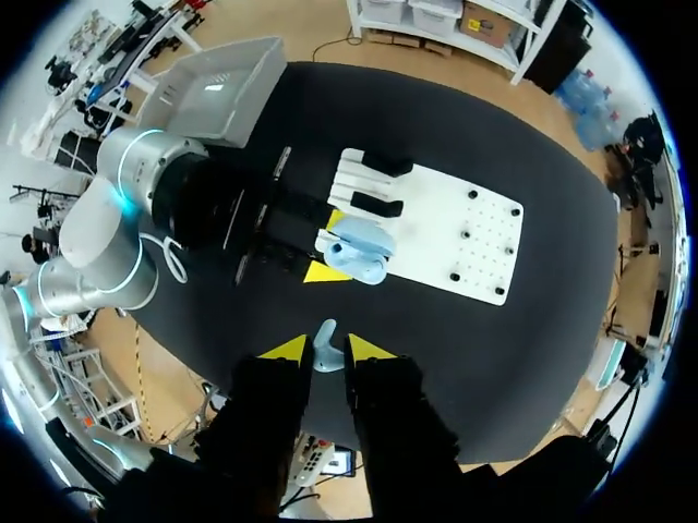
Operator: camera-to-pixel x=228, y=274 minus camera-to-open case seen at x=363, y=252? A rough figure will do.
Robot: 0.18 m
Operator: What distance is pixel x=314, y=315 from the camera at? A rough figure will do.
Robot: 0.33 m
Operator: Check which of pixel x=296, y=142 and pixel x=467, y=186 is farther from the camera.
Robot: Pixel x=296, y=142
